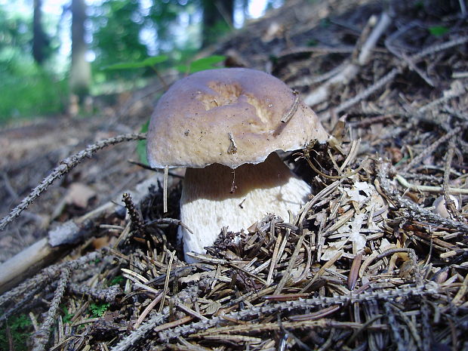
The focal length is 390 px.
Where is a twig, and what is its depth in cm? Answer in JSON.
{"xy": [290, 307], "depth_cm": 13.3}
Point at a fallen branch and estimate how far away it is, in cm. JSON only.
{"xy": [352, 63], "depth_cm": 27.0}
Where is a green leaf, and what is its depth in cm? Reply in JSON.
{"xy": [138, 63], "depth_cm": 22.6}
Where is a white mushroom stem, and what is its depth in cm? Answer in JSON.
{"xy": [238, 204], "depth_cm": 17.5}
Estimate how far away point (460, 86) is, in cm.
23.0
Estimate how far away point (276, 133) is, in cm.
15.8
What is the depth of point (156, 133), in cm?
16.4
